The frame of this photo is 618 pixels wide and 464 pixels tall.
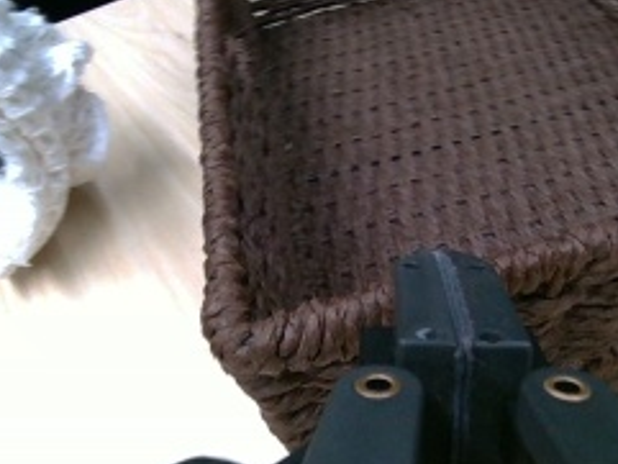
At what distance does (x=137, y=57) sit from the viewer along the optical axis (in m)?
0.456

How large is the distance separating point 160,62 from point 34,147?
7.76 inches

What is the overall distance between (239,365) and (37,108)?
7.68 inches

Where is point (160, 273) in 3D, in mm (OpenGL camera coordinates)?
(-74, -21, -293)

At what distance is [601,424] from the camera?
0.191 feet

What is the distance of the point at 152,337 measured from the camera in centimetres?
26.6

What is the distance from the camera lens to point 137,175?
1.155 ft

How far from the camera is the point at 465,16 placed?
388 millimetres

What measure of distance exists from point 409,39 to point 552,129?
133mm

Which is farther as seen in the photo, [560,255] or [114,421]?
[114,421]

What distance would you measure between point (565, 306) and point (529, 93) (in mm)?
233

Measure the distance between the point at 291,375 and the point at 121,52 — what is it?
412 millimetres

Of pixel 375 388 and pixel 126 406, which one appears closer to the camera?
pixel 375 388

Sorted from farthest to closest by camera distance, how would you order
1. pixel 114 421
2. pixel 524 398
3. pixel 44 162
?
pixel 44 162, pixel 114 421, pixel 524 398

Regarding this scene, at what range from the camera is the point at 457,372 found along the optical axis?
7.4 cm

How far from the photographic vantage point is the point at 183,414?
0.773 ft

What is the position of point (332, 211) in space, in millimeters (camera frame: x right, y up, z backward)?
(13, 10, -289)

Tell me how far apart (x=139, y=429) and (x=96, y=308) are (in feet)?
0.245

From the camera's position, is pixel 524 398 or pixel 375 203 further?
pixel 375 203

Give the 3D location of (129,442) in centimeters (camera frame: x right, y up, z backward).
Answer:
(-7.1, -8.5, -23.2)

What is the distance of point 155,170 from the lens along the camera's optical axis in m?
0.352

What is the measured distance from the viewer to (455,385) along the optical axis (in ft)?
0.243

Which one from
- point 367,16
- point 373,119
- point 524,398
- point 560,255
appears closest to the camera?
point 524,398
